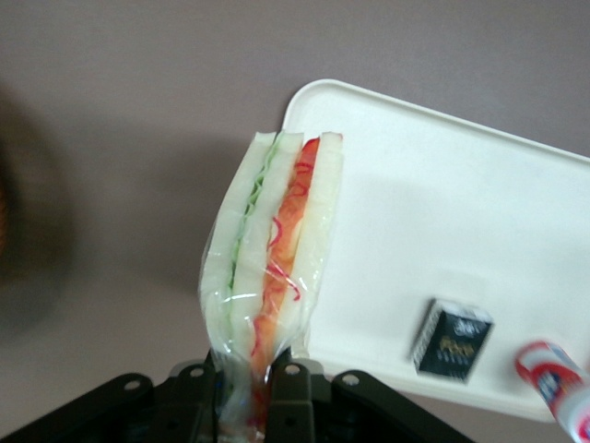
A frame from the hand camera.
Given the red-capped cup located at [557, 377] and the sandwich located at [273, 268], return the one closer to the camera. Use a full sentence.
Comparing the red-capped cup located at [557, 377] with the sandwich located at [273, 268], the nearer to the camera is the sandwich.

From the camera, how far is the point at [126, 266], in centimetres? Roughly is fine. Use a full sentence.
Looking through the camera, the point at [126, 266] is about 34 centimetres away.

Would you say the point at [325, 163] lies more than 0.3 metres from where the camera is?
no

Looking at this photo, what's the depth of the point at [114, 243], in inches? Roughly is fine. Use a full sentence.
The z-distance from the camera to the point at [114, 243] is 13 inches.

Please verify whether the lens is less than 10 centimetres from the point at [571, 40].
no

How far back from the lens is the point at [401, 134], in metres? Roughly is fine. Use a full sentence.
Along the camera's viewing axis, the point at [401, 134] is 0.31 metres out.

